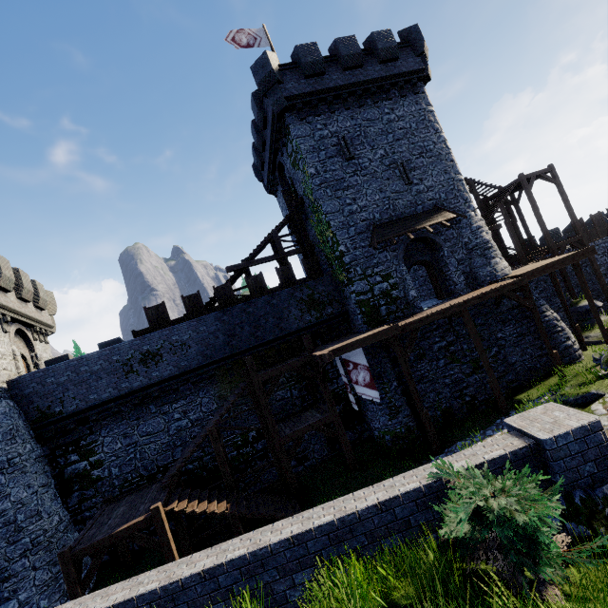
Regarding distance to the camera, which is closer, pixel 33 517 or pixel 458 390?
pixel 33 517

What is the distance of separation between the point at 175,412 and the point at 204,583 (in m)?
13.0

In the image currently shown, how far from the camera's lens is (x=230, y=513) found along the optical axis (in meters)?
11.9

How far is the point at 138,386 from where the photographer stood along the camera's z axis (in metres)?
15.9

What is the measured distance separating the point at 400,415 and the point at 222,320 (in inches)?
425

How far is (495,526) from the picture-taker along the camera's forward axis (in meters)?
3.29

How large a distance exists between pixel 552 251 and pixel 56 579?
34163 mm

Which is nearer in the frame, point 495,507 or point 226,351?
point 495,507

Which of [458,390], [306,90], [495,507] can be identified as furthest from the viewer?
[306,90]

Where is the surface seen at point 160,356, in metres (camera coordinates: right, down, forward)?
(-7.74, 2.83, 16.34)

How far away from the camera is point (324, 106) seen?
61.2ft

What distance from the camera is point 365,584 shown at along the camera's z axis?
3.84 meters

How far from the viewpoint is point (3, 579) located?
1159 centimetres

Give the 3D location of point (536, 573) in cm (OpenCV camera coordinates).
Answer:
(250, 290, 327)

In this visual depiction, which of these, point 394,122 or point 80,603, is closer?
point 80,603

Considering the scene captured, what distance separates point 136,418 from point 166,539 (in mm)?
6891

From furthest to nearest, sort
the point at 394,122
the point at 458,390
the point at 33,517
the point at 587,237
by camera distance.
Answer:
the point at 587,237
the point at 394,122
the point at 458,390
the point at 33,517

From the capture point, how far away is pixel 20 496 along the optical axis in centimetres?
1246

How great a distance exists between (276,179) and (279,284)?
10489 millimetres

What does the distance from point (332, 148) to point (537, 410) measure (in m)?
17.3

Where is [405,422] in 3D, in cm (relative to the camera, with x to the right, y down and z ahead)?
(507, 593, 1523)

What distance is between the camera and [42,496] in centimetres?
1302

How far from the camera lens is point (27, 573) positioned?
1181cm
